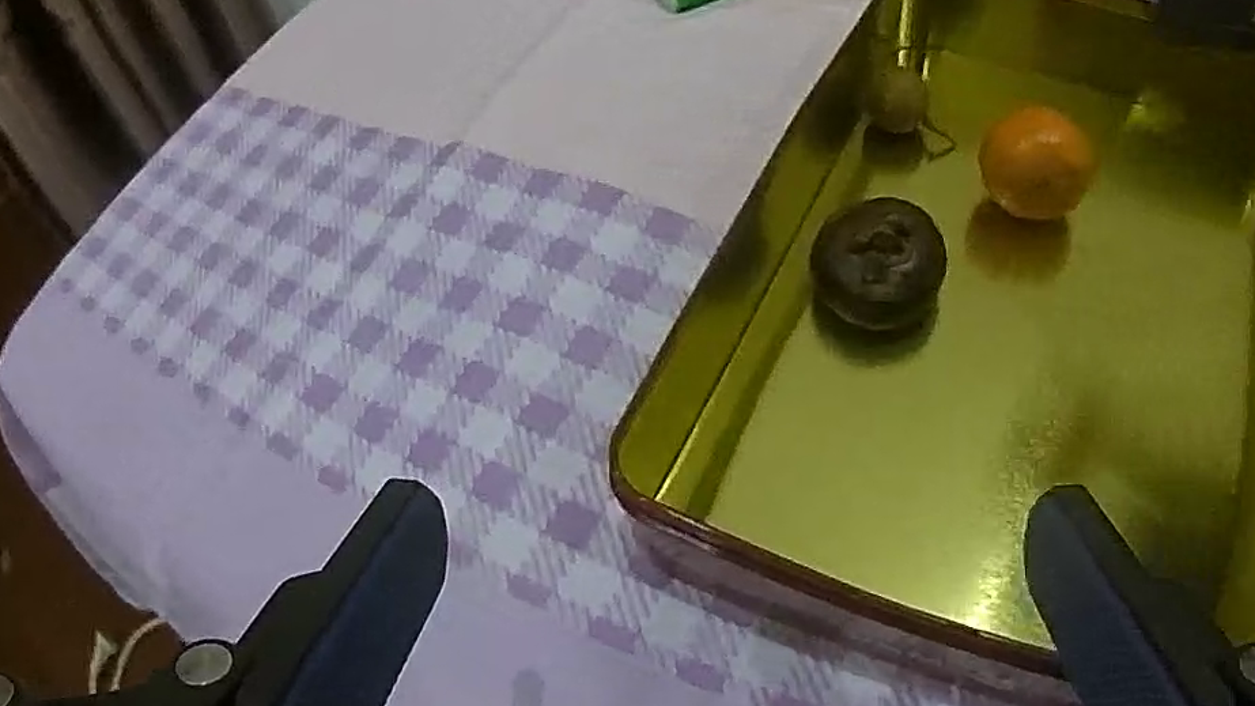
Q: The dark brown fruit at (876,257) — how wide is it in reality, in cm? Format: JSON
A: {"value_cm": 4.0}
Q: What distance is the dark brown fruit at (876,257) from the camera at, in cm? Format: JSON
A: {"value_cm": 24.0}
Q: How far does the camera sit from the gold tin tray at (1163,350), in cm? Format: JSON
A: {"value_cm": 23.8}
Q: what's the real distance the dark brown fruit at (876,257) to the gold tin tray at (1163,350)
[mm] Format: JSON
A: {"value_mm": 98}
